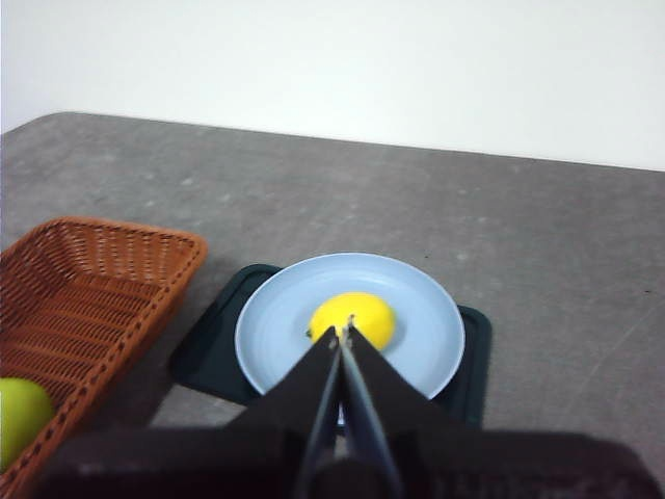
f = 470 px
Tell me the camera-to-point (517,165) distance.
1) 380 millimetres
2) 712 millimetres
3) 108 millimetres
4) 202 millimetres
2) 712 millimetres
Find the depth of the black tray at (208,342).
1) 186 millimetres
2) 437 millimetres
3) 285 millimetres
2) 437 millimetres
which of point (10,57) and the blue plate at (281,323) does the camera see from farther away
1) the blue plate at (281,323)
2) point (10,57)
2) point (10,57)
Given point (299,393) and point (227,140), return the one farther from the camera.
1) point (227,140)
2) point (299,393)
1) point (227,140)
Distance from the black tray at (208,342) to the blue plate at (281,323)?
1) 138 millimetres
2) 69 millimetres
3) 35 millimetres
2) 69 millimetres
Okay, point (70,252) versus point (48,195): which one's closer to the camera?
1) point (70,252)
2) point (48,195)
1) point (70,252)
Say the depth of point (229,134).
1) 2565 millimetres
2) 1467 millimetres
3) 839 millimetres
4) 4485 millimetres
3) 839 millimetres
